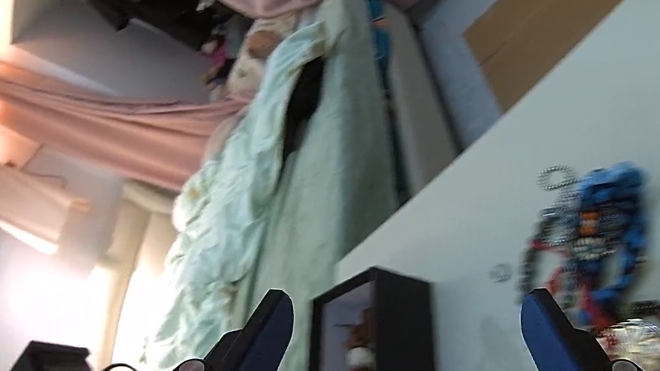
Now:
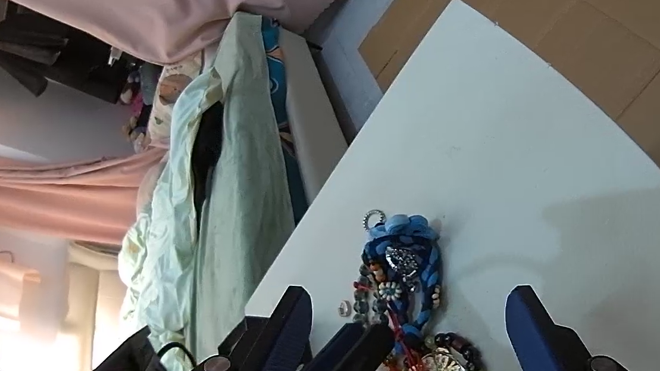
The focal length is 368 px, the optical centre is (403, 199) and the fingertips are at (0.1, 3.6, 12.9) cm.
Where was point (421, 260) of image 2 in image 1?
[625, 220]
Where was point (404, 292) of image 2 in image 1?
[602, 253]
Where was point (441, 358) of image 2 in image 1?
[634, 329]
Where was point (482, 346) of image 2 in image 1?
out of view
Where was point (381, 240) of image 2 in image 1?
[604, 186]
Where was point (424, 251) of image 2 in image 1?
[631, 210]
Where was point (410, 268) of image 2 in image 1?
[611, 228]
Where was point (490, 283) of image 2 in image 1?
out of view
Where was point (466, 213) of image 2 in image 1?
out of view
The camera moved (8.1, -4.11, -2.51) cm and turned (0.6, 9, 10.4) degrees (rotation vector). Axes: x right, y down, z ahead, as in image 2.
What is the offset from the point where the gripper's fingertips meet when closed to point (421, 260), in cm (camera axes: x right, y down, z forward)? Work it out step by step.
In image 1: (625, 220)
Lens distortion: too large to triangulate
Depth ≈ 20.5 cm
Right of the camera = (x - centre x) * depth / focal length = (421 - 403) * 20.5 / 368 = 1.0 cm
Down from the camera = (y - centre y) * depth / focal length = (260 - 199) * 20.5 / 368 = 3.4 cm
Offset = (right, down, depth) - fingertips = (1.0, 3.4, 20.5) - (0.1, 3.6, 12.9) = (0.9, -0.2, 7.6) cm
Would the fingertips close on that exact spot? no
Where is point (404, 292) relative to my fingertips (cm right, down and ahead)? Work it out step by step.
In image 1: (602, 253)
Lens distortion: too large to triangulate
Depth ≈ 21.1 cm
Right of the camera ≈ 0.0 cm
Down from the camera ≈ 5.5 cm
Offset = (right, down, depth) - fingertips = (0.0, 5.5, 21.1) - (0.1, 3.6, 12.9) = (-0.1, 1.9, 8.2) cm
Would the fingertips close on that exact spot? no
